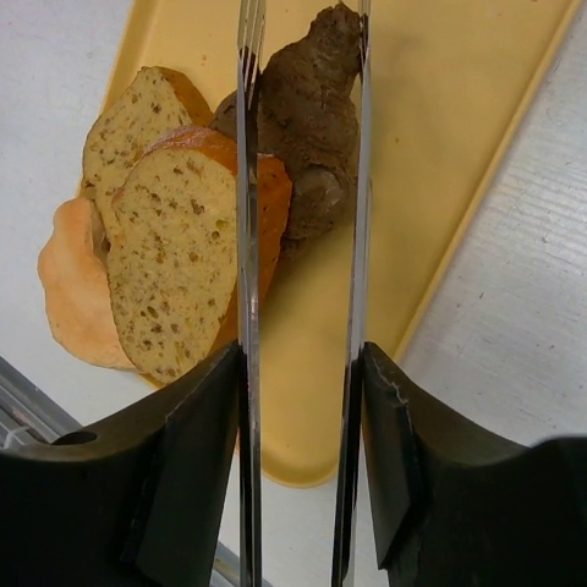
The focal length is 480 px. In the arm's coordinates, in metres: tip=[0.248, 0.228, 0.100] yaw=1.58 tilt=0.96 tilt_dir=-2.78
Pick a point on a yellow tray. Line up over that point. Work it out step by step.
Yellow tray: at (459, 64)
Where the gripper would land: (387, 335)
Error right in the picture ≈ 0.033 m
Error up in the picture ≈ 0.118 m
Picture right, in the arm's axes = (cos(yaw), sin(yaw)) = (cos(1.58), sin(1.58)) = (-0.009, 1.000)
Picture up, in the arm's axes = (-sin(yaw), cos(yaw)) = (-1.000, -0.009)
Move = error right × picture right + error up × picture up = 0.033 × (-0.009, 1.000) + 0.118 × (-1.000, -0.009) = (-0.118, 0.032) m
Target = tip + move = (0.248, 0.228) + (-0.118, 0.032) = (0.130, 0.260) m
Distance to move = √((-0.118)² + 0.032²) = 0.122 m
Lined up before moving (within 0.02 m)? 0.122 ≥ 0.02, so no
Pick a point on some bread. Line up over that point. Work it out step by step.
Bread: at (72, 274)
Where the gripper would land: (387, 335)
Error right in the picture ≈ -0.162 m
Error up in the picture ≈ 0.029 m
Picture right, in the arm's axes = (cos(yaw), sin(yaw)) = (cos(1.58), sin(1.58)) = (-0.009, 1.000)
Picture up, in the arm's axes = (-sin(yaw), cos(yaw)) = (-1.000, -0.009)
Move = error right × picture right + error up × picture up = -0.162 × (-0.009, 1.000) + 0.029 × (-1.000, -0.009) = (-0.028, -0.162) m
Target = tip + move = (0.248, 0.228) + (-0.028, -0.162) = (0.220, 0.066) m
Distance to move = √((-0.028)² + (-0.162)²) = 0.164 m
Lined up before moving (within 0.02 m)? 0.164 ≥ 0.02, so no
